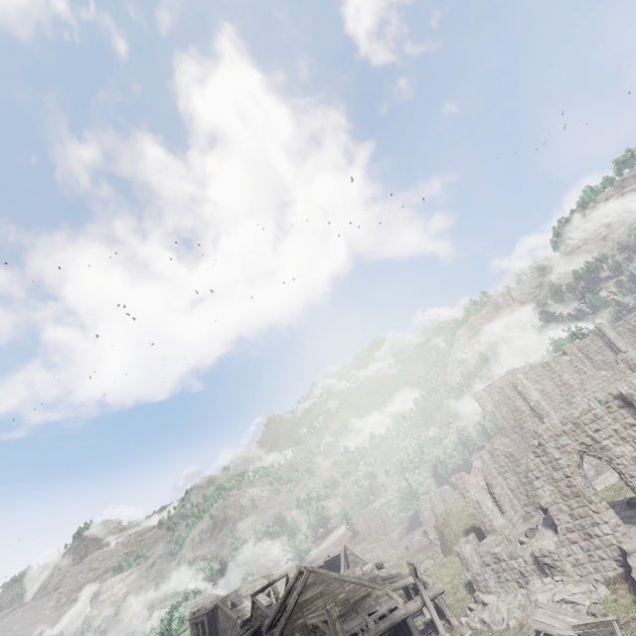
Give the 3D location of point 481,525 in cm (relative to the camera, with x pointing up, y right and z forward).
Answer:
(-1637, 1292, 2512)

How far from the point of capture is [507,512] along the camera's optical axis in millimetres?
27297

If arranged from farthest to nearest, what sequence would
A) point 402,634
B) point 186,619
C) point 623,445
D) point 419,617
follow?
point 186,619 → point 419,617 → point 402,634 → point 623,445

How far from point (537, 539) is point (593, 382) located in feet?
70.8

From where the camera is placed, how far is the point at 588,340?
40.4 m

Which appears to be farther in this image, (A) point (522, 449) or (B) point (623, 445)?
(A) point (522, 449)

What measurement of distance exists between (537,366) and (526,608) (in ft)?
83.4

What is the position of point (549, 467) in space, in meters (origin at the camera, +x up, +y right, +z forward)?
(-8.83, 13.65, 18.78)

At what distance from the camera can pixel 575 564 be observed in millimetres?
17562

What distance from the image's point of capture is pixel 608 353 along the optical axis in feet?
128

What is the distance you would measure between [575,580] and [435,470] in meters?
64.5

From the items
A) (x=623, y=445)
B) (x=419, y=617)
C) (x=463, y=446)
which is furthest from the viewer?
(x=463, y=446)

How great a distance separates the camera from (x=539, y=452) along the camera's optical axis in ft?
63.0

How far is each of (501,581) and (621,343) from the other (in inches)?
1312

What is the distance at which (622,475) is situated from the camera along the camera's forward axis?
54.3 ft

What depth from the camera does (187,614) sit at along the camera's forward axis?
204 feet

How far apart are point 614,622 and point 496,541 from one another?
35.5ft

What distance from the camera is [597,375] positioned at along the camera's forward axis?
3247 centimetres

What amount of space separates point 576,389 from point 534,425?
6041 millimetres

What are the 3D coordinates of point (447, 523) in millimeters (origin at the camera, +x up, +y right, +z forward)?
(-20852, 13177, 32312)

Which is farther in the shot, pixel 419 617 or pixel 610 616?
pixel 419 617

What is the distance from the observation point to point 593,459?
30422 mm

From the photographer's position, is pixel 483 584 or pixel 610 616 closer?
pixel 610 616
